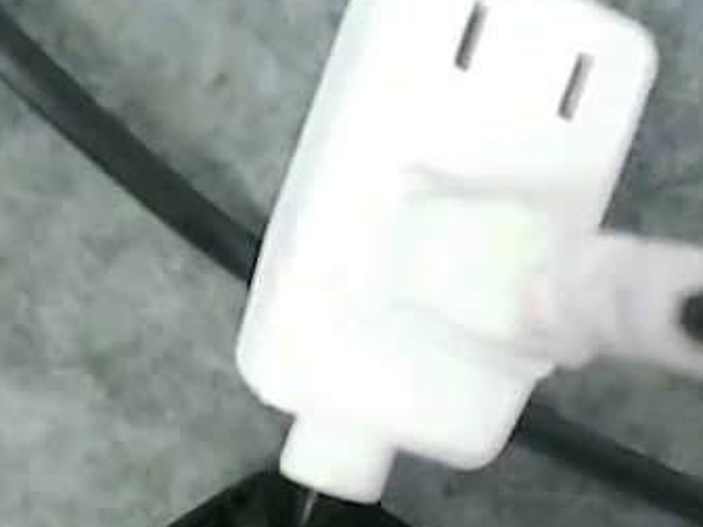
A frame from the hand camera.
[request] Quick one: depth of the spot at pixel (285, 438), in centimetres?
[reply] 11.3
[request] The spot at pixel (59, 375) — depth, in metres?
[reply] 0.111
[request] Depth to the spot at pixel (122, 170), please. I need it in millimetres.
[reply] 104
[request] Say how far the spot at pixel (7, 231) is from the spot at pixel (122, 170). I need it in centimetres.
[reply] 1.6
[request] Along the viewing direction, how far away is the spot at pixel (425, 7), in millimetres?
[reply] 98
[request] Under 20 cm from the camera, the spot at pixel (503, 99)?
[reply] yes
